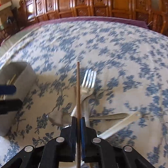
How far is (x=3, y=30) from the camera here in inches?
45.22

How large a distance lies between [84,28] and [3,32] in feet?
5.49

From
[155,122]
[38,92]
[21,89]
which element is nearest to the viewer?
[155,122]

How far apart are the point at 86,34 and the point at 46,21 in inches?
48.51

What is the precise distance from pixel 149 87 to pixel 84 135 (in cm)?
19.8

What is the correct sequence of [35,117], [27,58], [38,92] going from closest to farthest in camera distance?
1. [35,117]
2. [38,92]
3. [27,58]

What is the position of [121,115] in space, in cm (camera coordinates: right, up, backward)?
(7.1, -5.7, -17.1)

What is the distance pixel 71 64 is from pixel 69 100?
0.12m

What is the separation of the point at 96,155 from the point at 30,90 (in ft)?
0.78

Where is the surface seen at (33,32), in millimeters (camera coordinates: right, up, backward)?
(-337, 369, -575)

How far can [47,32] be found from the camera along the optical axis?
51.1 cm

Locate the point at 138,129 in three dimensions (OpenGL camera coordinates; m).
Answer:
(0.101, -0.078, -0.149)

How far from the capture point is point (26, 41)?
0.49m

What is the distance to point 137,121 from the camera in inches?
6.23

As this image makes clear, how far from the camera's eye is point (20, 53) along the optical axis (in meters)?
0.40

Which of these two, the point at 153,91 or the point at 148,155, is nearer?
the point at 148,155

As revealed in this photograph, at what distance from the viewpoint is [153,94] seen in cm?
18.8

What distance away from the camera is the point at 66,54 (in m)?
0.31

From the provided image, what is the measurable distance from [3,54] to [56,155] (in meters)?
0.70

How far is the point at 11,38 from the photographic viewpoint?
28.29 inches

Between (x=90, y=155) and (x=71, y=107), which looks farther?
(x=71, y=107)

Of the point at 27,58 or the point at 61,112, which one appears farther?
the point at 27,58

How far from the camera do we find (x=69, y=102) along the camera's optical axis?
203 millimetres
